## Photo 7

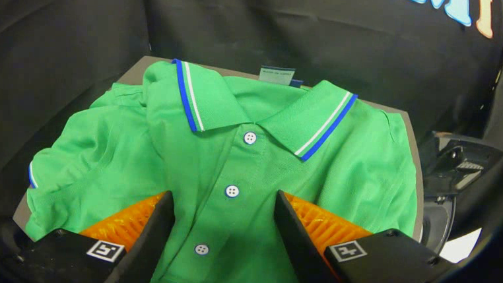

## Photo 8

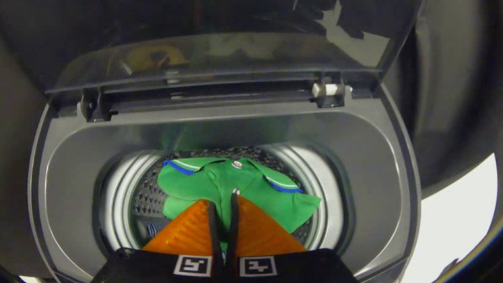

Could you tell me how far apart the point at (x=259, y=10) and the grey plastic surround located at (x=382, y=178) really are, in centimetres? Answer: 20.2 centimetres
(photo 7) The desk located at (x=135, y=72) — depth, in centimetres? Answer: 24.3 centimetres
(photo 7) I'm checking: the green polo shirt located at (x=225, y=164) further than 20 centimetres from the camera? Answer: no
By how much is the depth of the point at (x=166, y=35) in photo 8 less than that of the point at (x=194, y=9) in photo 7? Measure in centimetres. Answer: 45.3 centimetres
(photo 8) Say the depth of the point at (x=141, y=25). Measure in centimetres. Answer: 11.4 centimetres
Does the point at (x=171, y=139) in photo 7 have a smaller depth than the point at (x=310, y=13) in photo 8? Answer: no
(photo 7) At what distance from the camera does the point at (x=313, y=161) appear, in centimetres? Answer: 16.7 centimetres
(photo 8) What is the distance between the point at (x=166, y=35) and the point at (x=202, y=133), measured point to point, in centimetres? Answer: 10.2 centimetres
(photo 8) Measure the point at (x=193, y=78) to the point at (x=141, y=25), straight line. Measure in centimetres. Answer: 6.9 centimetres
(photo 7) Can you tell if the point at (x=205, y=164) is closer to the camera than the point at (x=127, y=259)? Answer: no
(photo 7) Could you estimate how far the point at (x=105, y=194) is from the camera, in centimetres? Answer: 13.6 centimetres
